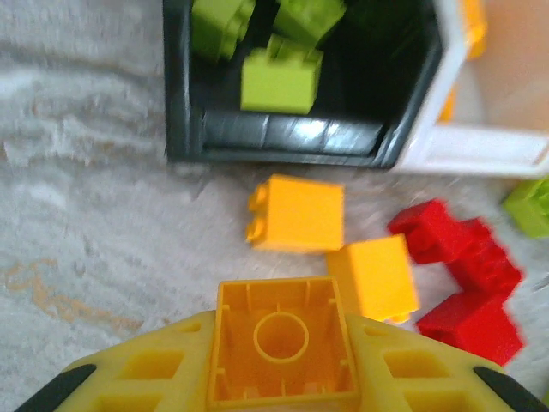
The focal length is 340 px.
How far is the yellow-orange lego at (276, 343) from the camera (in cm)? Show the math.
Real size ≈ 3.1 cm
Opposite edges: (214, 343), (349, 343)
Apparent size = 349 - 214 = 135 px
Depth = focal length · real size / apparent size = 340 · 3.1 / 135 = 7.8 cm
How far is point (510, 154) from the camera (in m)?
0.20
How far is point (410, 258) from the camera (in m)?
0.21
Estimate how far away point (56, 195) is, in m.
0.16
